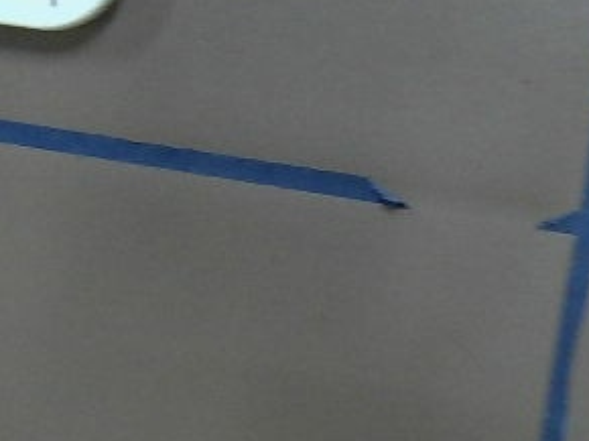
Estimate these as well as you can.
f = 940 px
From the viewpoint of this photo, the point at column 51, row 190 is 40.6 cm away.
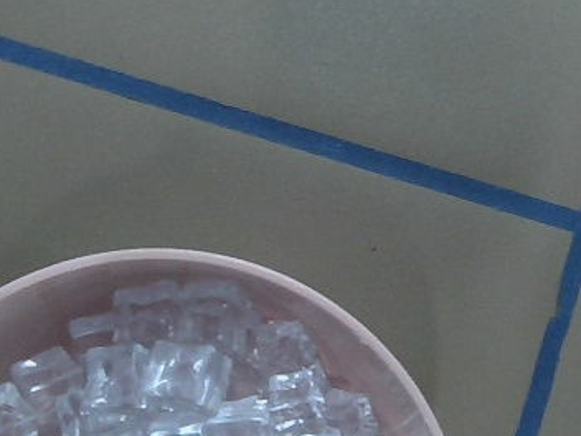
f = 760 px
From the viewpoint of this photo, the point at column 66, row 96 is 34.3 cm away.
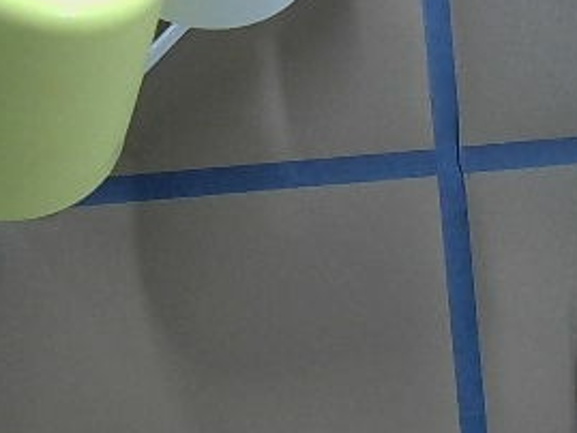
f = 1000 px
From the viewpoint of this photo, the point at column 222, row 339 is 35.9 cm away.
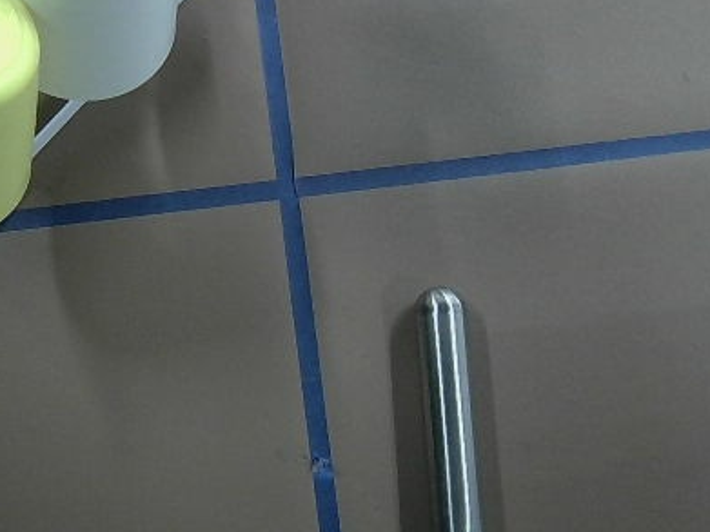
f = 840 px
From the viewpoint of this photo, the point at column 569, row 402 is 41.9 cm away.
